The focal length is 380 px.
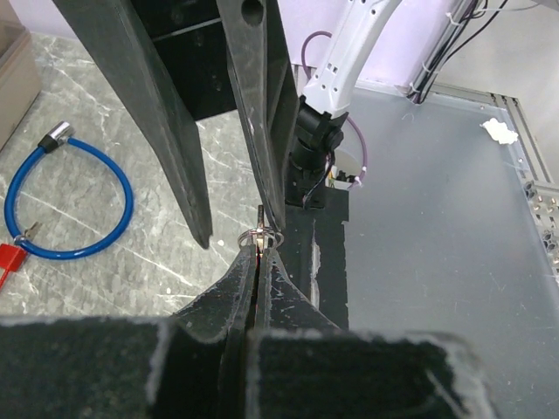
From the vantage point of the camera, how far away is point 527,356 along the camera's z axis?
1.862 feet

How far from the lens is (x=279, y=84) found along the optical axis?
168 millimetres

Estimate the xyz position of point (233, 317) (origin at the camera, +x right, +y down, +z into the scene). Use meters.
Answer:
(-0.010, 0.023, 0.080)

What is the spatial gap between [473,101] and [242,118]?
3.066ft

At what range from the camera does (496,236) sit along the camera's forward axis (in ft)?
2.256

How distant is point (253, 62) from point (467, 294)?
598 mm

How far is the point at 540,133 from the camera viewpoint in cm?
112.6

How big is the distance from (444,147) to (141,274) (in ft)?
2.110

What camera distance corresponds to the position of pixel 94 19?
132 millimetres

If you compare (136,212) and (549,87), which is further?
(549,87)

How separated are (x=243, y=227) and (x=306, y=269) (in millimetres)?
121

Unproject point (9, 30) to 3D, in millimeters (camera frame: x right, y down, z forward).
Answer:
(-423, -281, 584)

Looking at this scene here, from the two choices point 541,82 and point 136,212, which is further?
point 541,82

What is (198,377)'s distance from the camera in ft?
0.155

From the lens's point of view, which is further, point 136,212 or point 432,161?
point 432,161

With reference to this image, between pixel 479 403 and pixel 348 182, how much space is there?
672 millimetres

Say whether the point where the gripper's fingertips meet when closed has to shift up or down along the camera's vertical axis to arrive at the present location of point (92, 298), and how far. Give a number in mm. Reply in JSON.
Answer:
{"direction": "down", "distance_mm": 103}

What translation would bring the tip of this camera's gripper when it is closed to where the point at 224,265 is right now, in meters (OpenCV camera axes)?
(-0.075, 0.066, 0.416)

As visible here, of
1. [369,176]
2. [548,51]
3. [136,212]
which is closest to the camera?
[136,212]

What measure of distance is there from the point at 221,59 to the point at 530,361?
639 millimetres

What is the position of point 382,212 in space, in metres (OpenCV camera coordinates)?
(0.182, 0.005, 0.670)

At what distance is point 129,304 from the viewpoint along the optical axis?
0.510 meters

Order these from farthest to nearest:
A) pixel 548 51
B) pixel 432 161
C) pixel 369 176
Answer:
pixel 548 51
pixel 432 161
pixel 369 176

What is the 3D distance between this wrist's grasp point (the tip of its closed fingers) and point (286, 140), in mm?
59

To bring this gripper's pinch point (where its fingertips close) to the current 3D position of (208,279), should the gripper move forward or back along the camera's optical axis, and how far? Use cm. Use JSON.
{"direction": "forward", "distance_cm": 40.0}

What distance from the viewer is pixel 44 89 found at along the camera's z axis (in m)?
0.696

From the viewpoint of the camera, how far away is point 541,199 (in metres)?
0.754
